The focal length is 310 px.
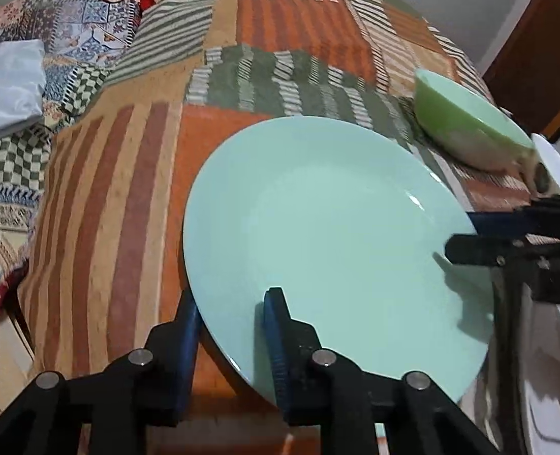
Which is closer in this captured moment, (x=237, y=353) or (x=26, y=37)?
(x=237, y=353)

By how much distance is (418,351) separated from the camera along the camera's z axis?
13.6 cm

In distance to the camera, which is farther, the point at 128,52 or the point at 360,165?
the point at 128,52

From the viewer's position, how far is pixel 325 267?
0.490ft

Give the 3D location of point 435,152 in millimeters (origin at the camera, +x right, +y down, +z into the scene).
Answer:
(141, -64, 249)

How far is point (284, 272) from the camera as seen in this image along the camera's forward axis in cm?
13.9

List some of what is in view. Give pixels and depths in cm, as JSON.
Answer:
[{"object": "light green bowl", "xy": [467, 120], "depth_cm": 21.1}, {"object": "mint-green plate", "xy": [325, 241], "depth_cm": 15.7}, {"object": "patchwork tablecloth", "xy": [132, 196], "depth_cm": 14.2}]

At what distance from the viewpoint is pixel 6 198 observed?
11.37 inches

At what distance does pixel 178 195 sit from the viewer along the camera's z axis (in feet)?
0.490

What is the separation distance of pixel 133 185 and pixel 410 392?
0.488 ft

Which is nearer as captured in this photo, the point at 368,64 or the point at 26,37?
the point at 368,64

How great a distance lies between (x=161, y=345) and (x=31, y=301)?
114mm

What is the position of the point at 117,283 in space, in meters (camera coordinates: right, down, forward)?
(-0.068, 0.024, 0.117)

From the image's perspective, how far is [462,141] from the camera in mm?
230

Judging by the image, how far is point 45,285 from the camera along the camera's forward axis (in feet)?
0.427

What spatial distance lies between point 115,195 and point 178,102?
86 millimetres

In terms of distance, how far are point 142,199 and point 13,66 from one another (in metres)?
0.534

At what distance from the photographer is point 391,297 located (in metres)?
0.151
